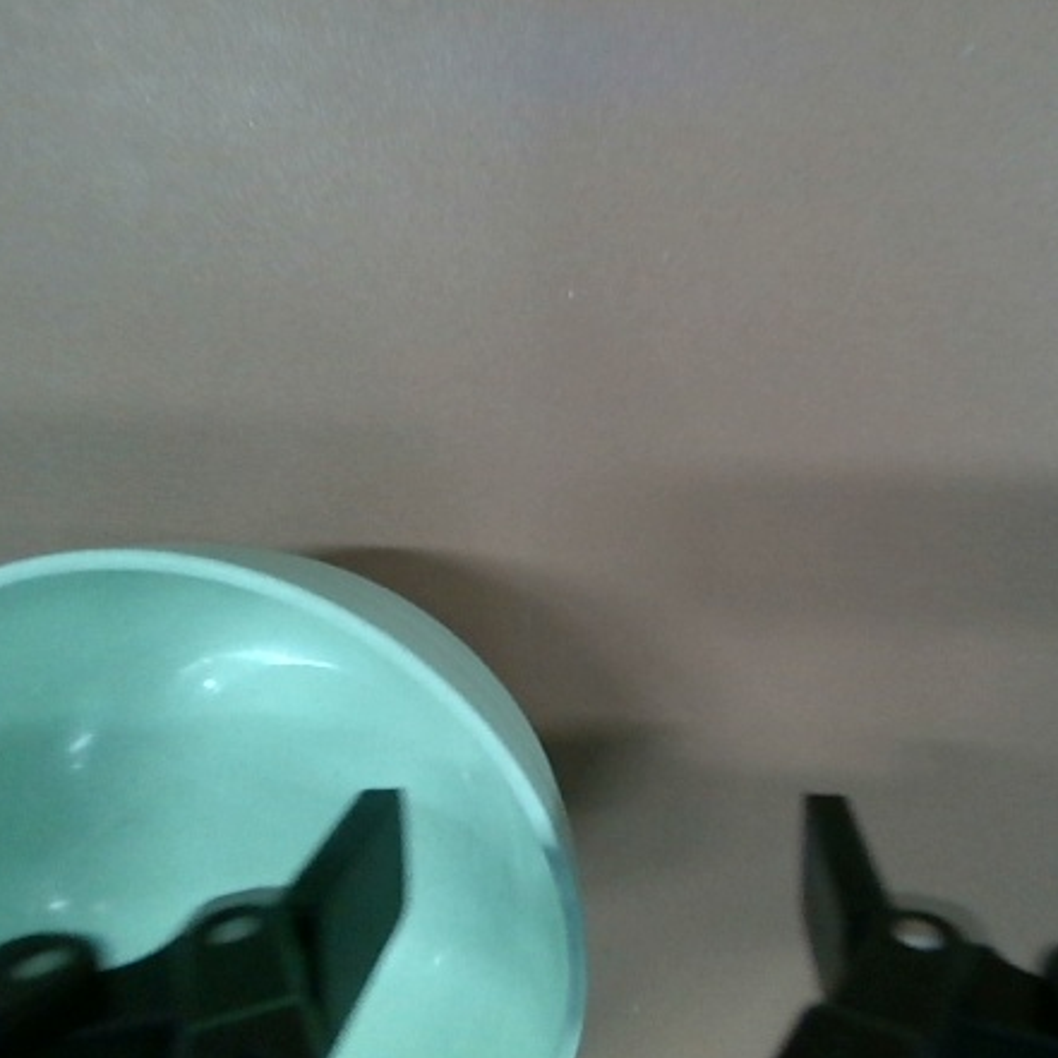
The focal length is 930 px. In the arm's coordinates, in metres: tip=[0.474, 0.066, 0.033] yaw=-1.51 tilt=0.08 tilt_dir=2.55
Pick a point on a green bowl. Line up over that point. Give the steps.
Green bowl: at (140, 732)
Spot straight below the gripper: (627, 739)
Error right in the image ≈ -0.101 m
Error up in the image ≈ 0.007 m
Image right, in the arm's axes = (cos(yaw), sin(yaw)) = (cos(-1.51), sin(-1.51)) = (0.061, -0.998)
Image up, in the arm's axes = (-sin(yaw), cos(yaw)) = (0.998, 0.061)
Move = error right × image right + error up × image up = -0.101 × (0.061, -0.998) + 0.007 × (0.998, 0.061) = (0.001, 0.101) m
New position = tip + move = (0.474, 0.066) + (0.001, 0.101) = (0.475, 0.167) m
Length of the move = √(0.001² + 0.101²) = 0.101 m
Lined up before moving (within 0.02 m)? 0.101 ≥ 0.02, so no
